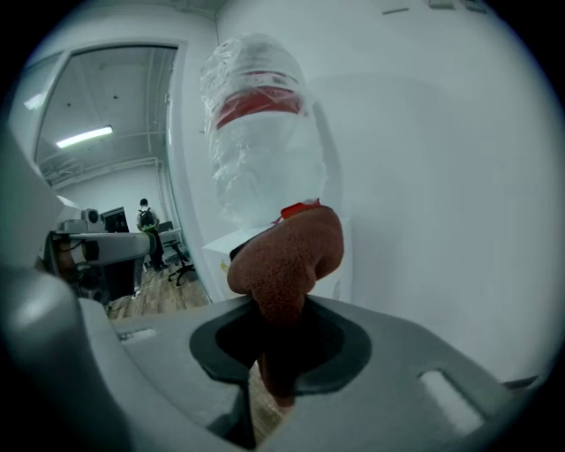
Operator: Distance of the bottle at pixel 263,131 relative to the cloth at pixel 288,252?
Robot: 203mm
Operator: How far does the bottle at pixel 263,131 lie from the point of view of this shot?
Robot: 188mm
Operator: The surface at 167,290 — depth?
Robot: 1561mm
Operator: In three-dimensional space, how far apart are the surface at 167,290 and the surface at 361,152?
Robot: 2629mm
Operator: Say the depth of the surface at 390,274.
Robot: 291mm
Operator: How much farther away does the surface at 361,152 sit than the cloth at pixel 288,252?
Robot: 185mm
